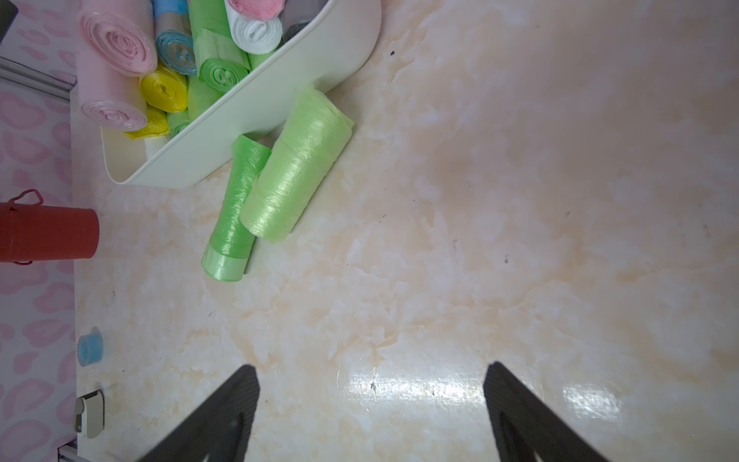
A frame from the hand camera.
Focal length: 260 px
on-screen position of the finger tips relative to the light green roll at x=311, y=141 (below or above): Below.
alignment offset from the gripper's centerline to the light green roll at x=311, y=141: 49 millimeters left / 52 millimeters up.
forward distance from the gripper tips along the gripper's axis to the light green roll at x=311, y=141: 171 millimeters.
